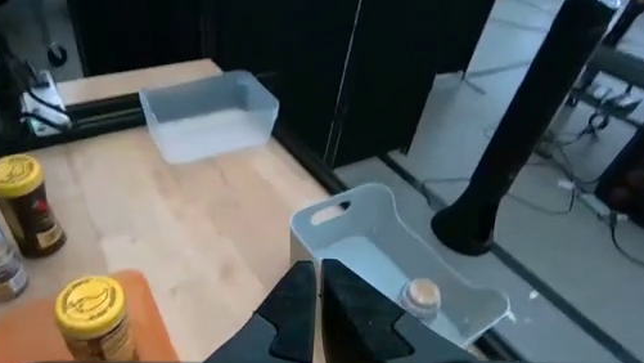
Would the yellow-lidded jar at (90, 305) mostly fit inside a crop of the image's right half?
no
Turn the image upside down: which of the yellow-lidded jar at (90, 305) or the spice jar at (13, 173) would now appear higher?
the yellow-lidded jar
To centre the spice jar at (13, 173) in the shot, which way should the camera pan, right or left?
left
